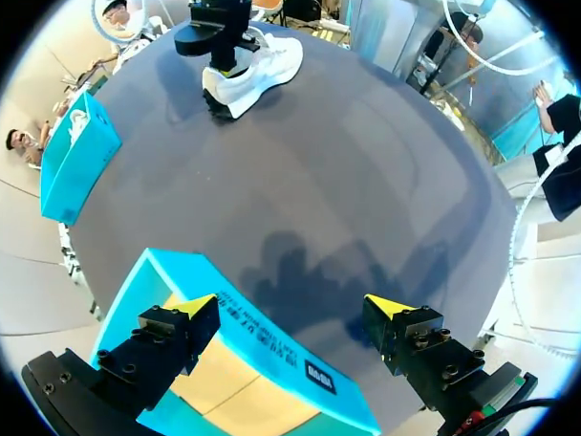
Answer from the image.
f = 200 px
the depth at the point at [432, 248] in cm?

31.1

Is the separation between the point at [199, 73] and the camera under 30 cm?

no

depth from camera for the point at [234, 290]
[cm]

29.2

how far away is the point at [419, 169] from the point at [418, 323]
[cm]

37.8

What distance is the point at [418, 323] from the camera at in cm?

6.3

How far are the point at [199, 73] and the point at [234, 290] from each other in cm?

56.5

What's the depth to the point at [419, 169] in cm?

34.4

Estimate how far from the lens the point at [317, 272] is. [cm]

30.8

